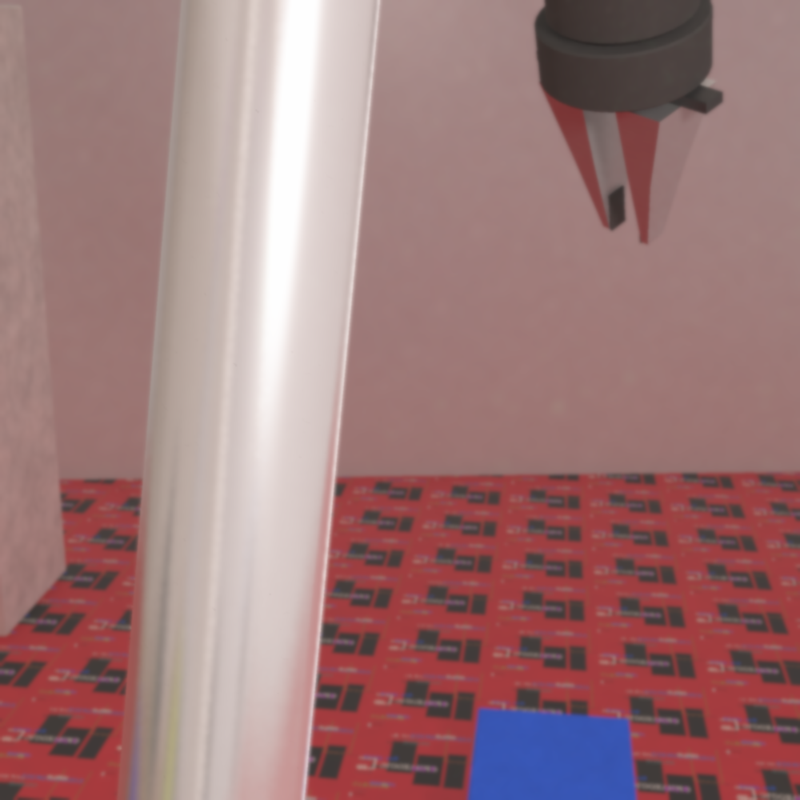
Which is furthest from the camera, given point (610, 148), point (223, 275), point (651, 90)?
point (610, 148)

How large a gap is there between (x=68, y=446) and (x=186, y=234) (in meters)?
3.232

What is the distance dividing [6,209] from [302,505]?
7.675 feet

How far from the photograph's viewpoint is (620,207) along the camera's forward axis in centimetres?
60.4

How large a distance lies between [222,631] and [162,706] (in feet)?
0.070

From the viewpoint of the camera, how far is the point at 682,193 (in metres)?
3.248

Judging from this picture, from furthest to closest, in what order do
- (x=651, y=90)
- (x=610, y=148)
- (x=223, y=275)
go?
(x=610, y=148), (x=651, y=90), (x=223, y=275)

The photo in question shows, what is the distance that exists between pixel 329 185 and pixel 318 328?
30 mm

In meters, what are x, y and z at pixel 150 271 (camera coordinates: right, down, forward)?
(-0.654, -0.337, 3.235)

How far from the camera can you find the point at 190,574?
0.836ft

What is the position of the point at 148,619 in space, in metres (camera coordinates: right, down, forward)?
(-0.053, 0.047, 0.261)

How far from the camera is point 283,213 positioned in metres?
0.249

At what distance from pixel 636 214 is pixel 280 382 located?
0.365 m

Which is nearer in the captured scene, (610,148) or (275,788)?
(275,788)

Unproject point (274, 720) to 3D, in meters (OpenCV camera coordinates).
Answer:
(-0.027, 0.068, 0.262)

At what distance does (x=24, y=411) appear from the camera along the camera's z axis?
2.563m

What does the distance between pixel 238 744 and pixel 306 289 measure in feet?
0.316

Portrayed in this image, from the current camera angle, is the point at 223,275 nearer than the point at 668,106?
Yes

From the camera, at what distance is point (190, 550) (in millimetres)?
255

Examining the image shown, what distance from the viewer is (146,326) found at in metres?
3.278

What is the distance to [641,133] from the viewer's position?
53.6 centimetres

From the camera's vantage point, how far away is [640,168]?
0.554 metres
